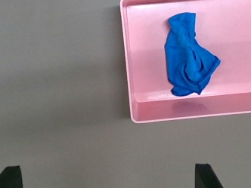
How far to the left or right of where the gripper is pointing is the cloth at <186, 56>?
13 cm to the right

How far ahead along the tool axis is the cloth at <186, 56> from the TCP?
42 cm

